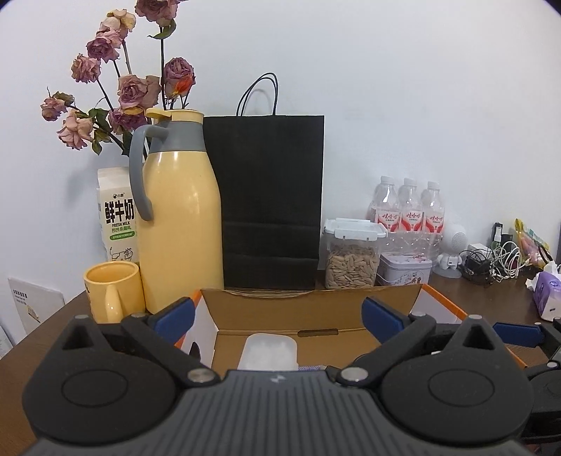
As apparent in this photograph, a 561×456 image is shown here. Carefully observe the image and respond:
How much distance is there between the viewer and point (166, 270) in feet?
1.136

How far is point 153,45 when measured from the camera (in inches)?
19.29

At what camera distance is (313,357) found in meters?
0.302

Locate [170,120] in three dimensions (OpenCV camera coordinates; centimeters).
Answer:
(-15.4, -16.1, 32.3)

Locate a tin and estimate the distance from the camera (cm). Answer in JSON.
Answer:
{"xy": [404, 272], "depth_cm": 47.4}

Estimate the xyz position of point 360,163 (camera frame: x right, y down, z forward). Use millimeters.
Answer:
(187, -162, 562)

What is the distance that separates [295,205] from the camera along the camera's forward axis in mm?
469

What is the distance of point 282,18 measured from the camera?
1.568ft

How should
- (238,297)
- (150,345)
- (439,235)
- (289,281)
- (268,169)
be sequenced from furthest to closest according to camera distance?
(439,235), (289,281), (268,169), (238,297), (150,345)

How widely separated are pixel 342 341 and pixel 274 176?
0.298 meters

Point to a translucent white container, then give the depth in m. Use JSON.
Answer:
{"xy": [270, 353], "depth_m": 0.192}

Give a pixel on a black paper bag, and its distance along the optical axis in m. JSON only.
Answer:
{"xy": [270, 203], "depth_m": 0.473}

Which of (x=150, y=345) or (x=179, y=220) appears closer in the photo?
(x=150, y=345)

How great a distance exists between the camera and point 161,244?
338 millimetres

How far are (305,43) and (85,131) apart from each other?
1.668ft

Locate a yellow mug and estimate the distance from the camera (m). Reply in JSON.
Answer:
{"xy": [114, 294], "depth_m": 0.293}

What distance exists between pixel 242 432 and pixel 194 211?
335 millimetres

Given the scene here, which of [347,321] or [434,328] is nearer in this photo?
[434,328]

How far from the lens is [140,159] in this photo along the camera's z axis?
279 mm

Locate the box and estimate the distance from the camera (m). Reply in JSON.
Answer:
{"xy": [309, 305], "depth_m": 0.342}

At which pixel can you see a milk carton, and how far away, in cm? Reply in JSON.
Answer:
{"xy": [117, 218], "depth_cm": 41.6}

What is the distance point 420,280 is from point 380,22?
2.107ft

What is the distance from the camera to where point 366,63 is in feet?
1.652
